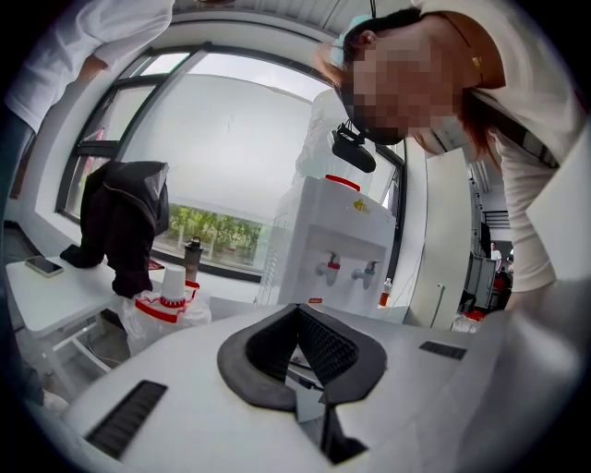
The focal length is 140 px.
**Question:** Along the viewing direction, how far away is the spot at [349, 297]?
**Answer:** Estimated at 31.8 cm.

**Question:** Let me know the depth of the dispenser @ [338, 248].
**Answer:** That's 29.0 cm.

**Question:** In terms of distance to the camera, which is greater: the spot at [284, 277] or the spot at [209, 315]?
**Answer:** The spot at [209, 315] is further away.

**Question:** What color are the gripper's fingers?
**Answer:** black

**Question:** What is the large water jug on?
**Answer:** the water dispenser

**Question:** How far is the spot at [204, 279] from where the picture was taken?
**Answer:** Around 65.7 cm.

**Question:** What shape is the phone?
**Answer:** The phone is a flat rectangle with rounded corners.

